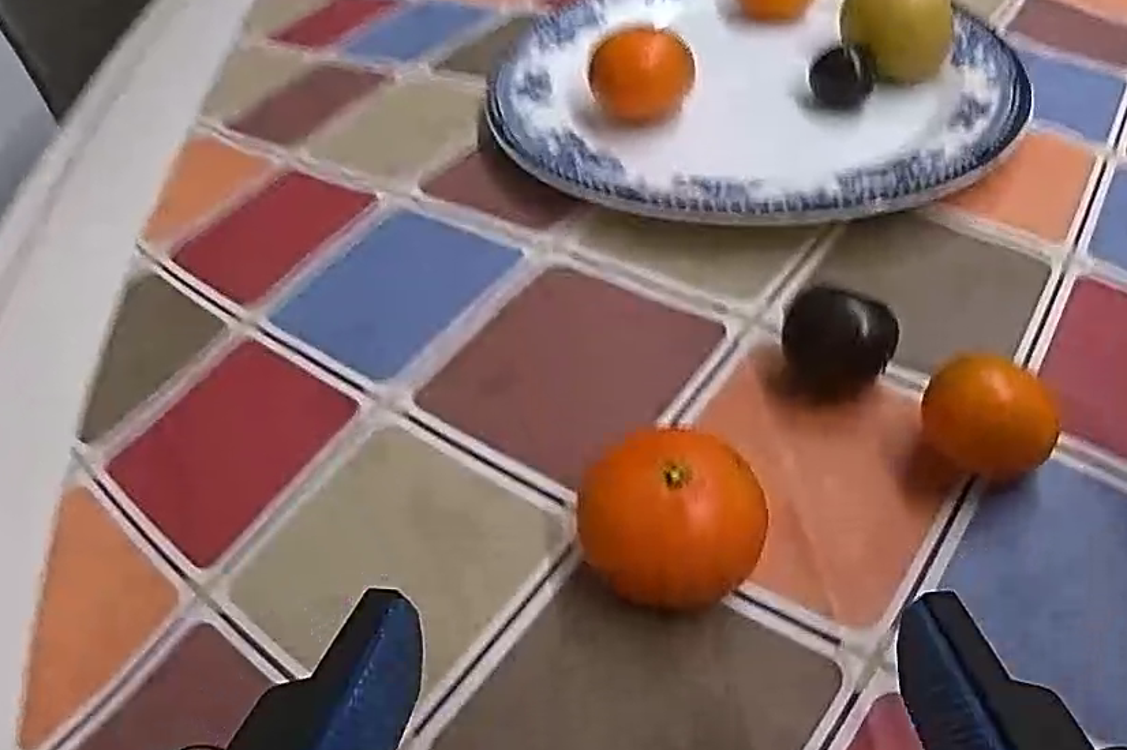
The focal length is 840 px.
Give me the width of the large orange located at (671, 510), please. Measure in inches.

It's about 1.6 in across.

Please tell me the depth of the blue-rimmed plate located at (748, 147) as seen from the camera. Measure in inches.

That's 11.5 in.

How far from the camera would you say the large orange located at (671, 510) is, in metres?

Depth: 0.166 m.

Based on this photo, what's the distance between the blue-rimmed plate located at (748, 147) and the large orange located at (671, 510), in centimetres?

Roughly 17.1 cm in a straight line.

